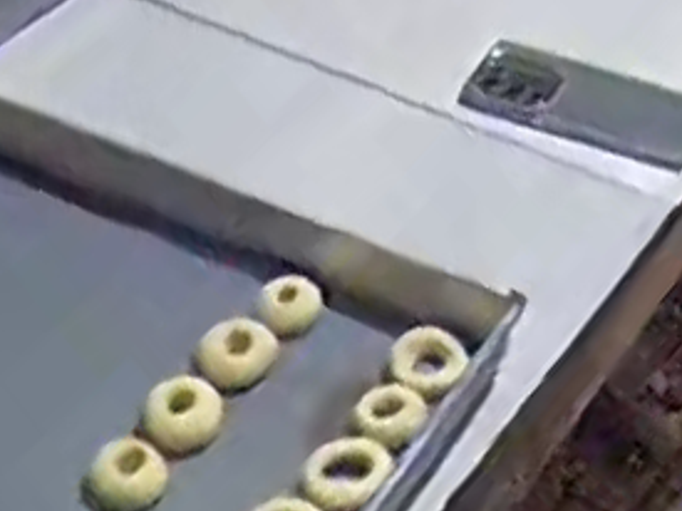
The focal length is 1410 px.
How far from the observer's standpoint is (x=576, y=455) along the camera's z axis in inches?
73.71

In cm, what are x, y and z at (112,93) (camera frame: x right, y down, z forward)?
(-17.9, -12.7, 110.1)

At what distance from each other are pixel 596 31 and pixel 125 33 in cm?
72.6

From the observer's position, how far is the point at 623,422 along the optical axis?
75.95 inches

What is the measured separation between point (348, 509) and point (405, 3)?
3.721ft

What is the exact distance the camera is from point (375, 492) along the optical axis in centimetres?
71.3

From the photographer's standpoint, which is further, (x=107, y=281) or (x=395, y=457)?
(x=107, y=281)

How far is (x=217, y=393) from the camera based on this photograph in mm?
754

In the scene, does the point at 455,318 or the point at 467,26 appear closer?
the point at 455,318

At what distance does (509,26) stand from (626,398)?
1.824 ft

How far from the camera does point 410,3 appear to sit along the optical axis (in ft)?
5.726

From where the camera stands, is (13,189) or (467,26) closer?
(13,189)

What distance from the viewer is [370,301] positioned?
834mm

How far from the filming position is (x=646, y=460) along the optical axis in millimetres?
1920

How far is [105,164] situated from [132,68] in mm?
272

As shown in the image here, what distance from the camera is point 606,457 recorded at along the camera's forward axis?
1.906m

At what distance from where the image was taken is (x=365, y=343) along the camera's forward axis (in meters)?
0.820

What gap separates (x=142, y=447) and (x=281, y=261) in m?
0.165

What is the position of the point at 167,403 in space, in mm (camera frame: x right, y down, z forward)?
(-93, 79, 751)

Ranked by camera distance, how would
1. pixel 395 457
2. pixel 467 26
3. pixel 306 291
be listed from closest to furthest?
pixel 395 457 → pixel 306 291 → pixel 467 26

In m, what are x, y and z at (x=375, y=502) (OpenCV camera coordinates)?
(0.018, 0.125, 0.711)

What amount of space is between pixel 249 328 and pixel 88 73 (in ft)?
1.284

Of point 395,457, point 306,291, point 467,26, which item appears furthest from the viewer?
point 467,26
